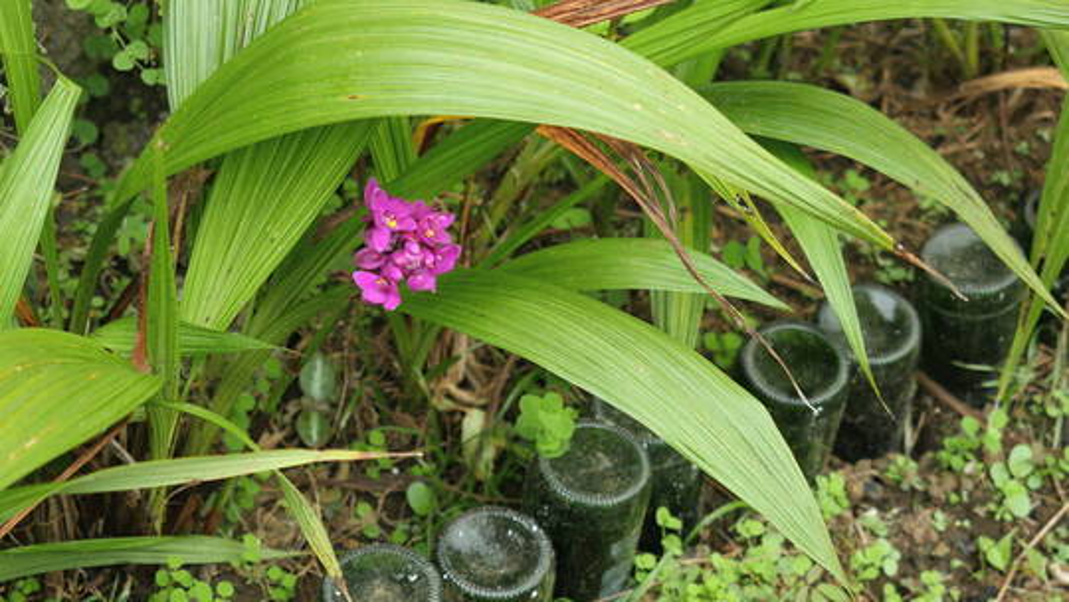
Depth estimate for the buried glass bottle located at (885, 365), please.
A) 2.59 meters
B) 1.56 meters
B
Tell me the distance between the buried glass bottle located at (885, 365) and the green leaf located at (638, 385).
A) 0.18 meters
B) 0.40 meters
B
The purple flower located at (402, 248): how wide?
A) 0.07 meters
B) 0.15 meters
A
